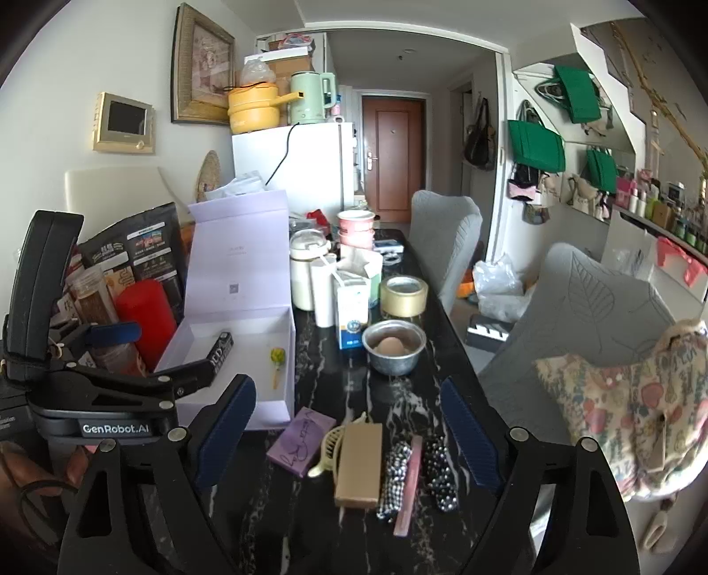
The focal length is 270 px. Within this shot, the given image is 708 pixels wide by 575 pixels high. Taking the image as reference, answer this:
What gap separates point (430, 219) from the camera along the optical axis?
0.853 meters

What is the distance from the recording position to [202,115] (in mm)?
726

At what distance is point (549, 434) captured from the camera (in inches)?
13.12

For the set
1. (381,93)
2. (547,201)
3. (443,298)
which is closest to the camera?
(443,298)

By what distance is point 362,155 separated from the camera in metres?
3.428

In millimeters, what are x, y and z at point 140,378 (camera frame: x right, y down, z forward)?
(-110, 40, 110)

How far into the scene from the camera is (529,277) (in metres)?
1.934

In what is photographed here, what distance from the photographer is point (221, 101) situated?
2.677ft

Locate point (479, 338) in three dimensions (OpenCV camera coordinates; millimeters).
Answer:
(787, 217, 1487)

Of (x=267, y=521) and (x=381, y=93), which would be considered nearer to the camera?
(x=267, y=521)

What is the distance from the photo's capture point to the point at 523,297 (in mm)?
1634

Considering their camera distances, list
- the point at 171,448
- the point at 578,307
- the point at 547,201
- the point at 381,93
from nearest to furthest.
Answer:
1. the point at 171,448
2. the point at 578,307
3. the point at 547,201
4. the point at 381,93

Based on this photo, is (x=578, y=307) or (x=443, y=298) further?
(x=443, y=298)

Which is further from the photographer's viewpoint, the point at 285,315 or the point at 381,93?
the point at 381,93

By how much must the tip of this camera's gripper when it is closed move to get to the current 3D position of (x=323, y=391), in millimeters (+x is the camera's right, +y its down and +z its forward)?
(-38, 98, 266)

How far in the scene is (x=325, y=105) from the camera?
929 millimetres

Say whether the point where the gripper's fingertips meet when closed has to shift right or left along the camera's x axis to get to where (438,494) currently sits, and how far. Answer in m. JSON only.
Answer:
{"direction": "right", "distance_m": 0.098}

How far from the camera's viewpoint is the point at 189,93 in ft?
1.948

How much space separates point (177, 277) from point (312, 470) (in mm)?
447

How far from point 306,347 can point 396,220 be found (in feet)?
12.418

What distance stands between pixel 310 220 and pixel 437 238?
1.381 feet

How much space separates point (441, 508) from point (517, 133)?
1960 millimetres

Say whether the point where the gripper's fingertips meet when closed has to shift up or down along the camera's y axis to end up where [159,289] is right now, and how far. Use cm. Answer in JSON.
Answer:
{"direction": "up", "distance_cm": 5.8}

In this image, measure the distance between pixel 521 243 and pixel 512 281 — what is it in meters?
0.323

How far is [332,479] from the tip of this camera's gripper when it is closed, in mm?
225

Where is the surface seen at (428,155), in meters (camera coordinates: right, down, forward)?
(1.123, -2.055, 3.299)

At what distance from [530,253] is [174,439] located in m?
2.388
